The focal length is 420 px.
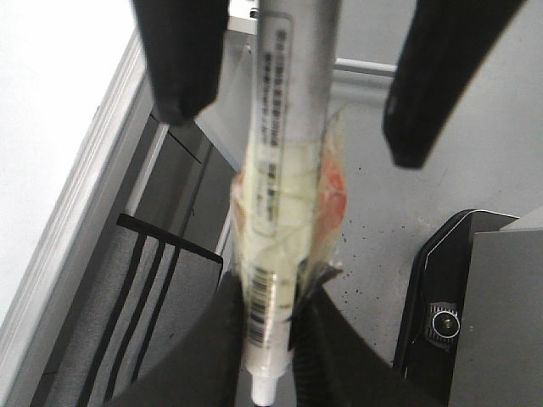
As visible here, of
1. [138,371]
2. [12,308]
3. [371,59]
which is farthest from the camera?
[371,59]

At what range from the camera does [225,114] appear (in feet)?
1.78

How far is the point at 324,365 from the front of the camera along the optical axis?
0.07 meters

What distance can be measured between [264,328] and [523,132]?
1.17 metres

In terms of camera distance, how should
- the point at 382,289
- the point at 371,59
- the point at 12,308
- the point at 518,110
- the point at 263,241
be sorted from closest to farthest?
the point at 263,241 < the point at 12,308 < the point at 382,289 < the point at 518,110 < the point at 371,59

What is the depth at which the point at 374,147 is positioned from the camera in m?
1.13

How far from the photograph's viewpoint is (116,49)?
0.30 metres

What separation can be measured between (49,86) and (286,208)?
243mm

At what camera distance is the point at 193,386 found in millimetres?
64

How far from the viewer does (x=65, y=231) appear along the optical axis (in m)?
0.27

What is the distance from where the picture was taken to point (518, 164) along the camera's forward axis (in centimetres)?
104.1

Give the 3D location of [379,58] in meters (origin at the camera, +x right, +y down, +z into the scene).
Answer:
(0.311, -0.369, 1.213)

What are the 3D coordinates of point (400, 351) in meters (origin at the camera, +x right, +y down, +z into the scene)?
(0.262, 0.335, 0.857)

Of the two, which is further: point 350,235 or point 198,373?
point 350,235

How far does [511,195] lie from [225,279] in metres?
1.08

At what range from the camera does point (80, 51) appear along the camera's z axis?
279mm

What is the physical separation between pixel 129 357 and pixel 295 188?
423 mm

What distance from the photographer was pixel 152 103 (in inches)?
13.63

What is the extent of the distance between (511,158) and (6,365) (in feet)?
3.64

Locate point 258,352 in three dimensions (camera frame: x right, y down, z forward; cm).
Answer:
(-0.3, 4.0, 10.2)

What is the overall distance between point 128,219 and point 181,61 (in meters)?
0.35

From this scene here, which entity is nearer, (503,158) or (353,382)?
(353,382)

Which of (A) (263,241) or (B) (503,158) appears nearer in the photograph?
(A) (263,241)
